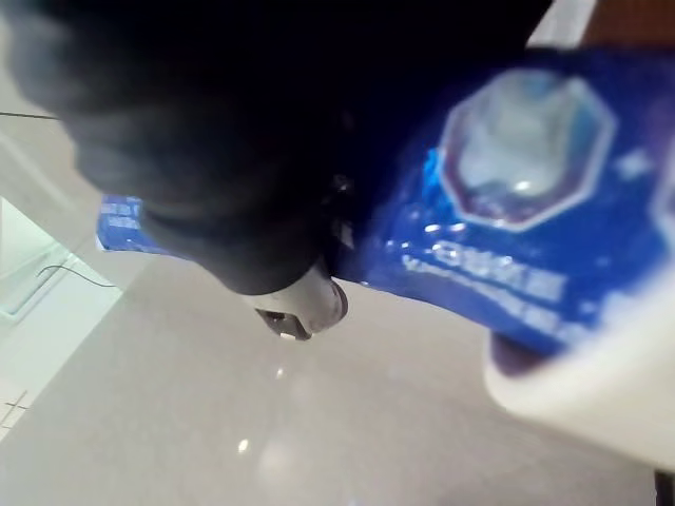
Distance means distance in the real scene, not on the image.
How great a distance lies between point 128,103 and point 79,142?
0.063 feet

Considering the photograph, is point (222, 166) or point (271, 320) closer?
point (222, 166)

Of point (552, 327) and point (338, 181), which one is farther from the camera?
point (338, 181)

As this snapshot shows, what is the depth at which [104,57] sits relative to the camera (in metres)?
0.05

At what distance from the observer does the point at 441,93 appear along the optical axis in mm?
74

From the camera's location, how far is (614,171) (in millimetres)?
55

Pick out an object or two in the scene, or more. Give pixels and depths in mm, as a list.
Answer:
- tube (526,264): 63 mm

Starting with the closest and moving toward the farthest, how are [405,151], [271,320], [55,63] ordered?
1. [55,63]
2. [405,151]
3. [271,320]

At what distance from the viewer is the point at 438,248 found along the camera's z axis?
74mm

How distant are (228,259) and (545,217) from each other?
2.80 inches

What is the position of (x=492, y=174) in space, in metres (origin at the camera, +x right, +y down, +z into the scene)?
(0.046, -0.025, 0.089)

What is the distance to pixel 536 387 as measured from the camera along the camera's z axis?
64 mm

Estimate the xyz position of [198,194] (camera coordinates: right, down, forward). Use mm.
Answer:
(-29, -16, 72)

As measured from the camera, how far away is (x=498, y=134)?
93 mm

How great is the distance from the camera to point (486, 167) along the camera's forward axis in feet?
0.30

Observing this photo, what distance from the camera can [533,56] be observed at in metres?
0.08

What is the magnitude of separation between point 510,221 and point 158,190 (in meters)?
0.08

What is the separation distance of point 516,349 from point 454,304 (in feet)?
0.05
